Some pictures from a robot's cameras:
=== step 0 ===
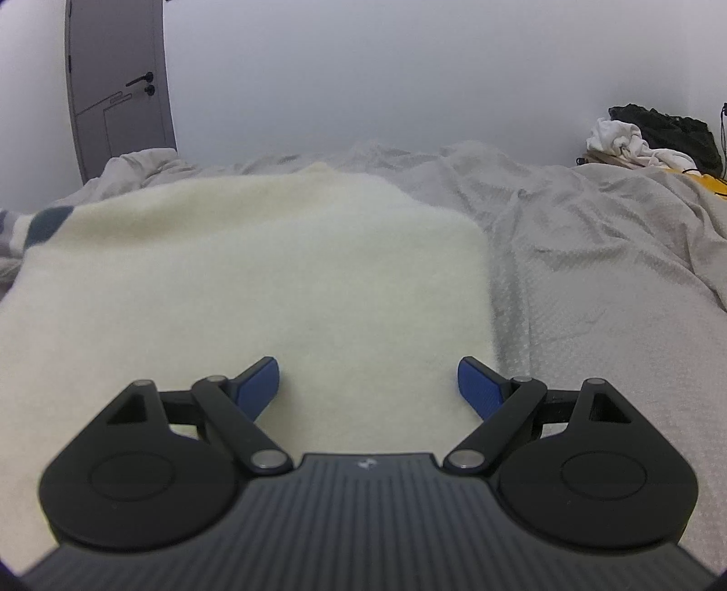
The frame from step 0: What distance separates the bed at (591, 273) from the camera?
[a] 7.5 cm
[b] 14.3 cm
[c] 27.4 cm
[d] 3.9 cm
c
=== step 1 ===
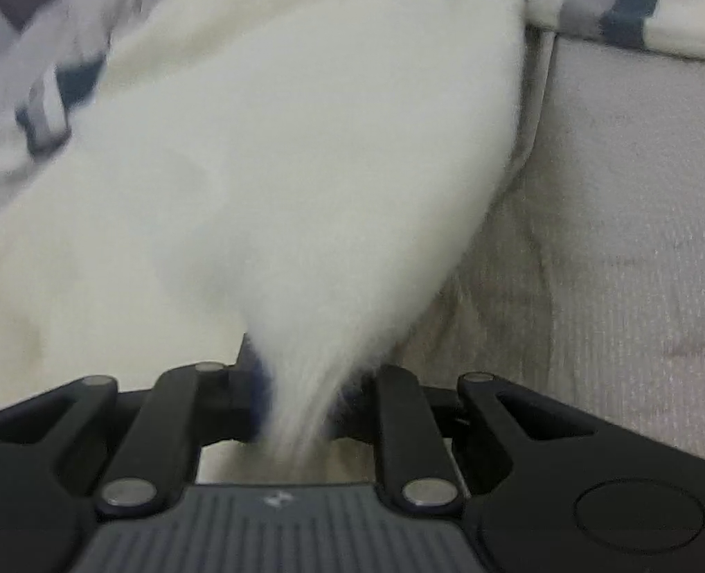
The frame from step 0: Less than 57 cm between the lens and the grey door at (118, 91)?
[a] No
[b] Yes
a
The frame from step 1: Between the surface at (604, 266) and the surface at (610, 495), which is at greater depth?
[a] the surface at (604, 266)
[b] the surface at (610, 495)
a
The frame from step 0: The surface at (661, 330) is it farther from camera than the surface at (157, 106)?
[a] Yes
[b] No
b
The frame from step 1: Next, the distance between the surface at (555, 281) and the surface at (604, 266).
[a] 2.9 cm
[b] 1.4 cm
a
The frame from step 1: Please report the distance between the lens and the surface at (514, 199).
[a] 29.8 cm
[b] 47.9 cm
a
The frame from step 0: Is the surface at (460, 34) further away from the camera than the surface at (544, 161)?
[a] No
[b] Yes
a
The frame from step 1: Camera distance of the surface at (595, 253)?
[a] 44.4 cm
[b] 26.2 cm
b
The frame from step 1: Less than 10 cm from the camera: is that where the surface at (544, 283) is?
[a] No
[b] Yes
a
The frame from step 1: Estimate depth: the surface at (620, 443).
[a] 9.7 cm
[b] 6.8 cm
b
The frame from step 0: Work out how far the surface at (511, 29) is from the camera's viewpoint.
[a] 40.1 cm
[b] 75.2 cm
b
